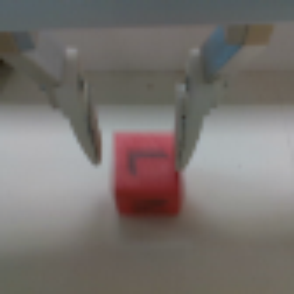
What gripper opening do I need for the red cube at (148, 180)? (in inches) I'd put it at 1.2 inches.
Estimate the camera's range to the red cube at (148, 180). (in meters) Around 0.184 meters.
